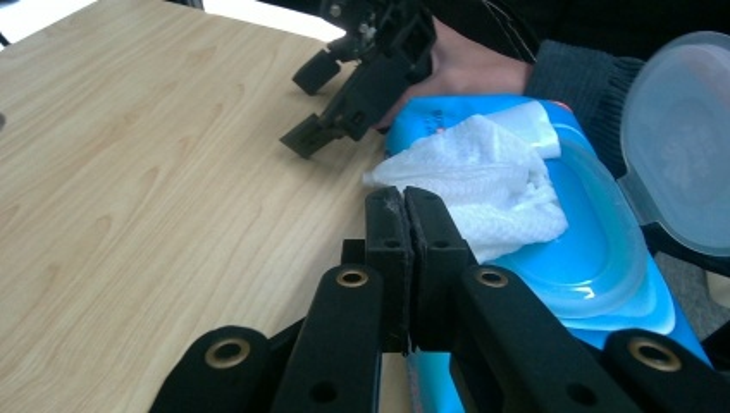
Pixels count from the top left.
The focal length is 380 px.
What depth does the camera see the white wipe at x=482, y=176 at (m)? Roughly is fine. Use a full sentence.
Looking through the camera, the white wipe at x=482, y=176 is about 0.16 m away.
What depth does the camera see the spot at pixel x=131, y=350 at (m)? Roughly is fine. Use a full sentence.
Looking through the camera, the spot at pixel x=131, y=350 is about 0.20 m away.
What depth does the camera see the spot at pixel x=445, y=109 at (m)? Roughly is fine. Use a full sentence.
Looking through the camera, the spot at pixel x=445, y=109 is about 0.23 m away.
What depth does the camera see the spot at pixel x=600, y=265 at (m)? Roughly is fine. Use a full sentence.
Looking through the camera, the spot at pixel x=600, y=265 is about 0.16 m away.
